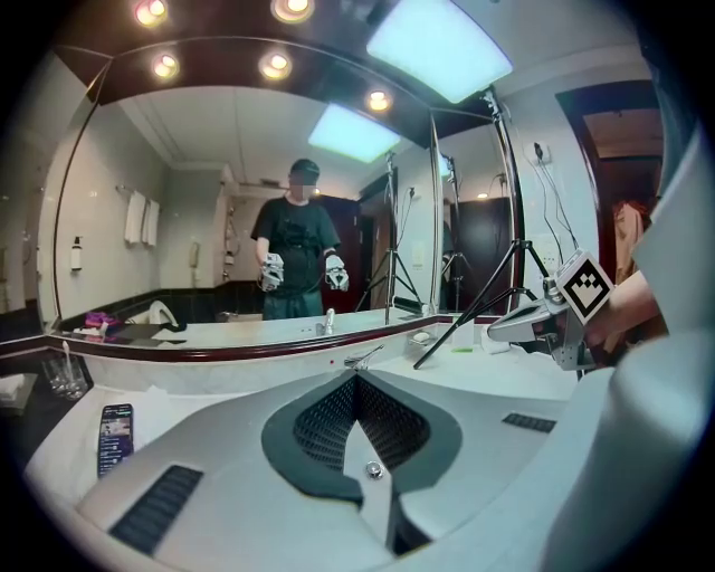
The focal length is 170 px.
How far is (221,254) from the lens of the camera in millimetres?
1633

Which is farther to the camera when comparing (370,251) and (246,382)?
(370,251)

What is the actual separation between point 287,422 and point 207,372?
16.92 inches

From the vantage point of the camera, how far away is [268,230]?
0.93 m

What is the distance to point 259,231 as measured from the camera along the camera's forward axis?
36.23 inches

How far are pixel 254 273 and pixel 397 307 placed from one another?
6.194 ft

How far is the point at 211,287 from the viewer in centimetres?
136.7

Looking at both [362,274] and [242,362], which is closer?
[242,362]

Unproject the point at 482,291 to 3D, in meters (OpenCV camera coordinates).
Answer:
(0.374, 0.020, 0.422)

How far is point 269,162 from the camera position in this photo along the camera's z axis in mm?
1469

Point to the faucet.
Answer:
(364, 358)

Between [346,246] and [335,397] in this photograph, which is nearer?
[335,397]

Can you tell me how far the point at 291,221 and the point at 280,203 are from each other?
143 millimetres

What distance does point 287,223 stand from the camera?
3.143ft

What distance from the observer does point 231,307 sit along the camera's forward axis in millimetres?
2003

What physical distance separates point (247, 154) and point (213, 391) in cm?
196.3

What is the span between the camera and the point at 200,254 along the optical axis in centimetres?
127.6

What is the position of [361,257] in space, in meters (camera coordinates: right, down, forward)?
(0.109, -0.371, 2.330)
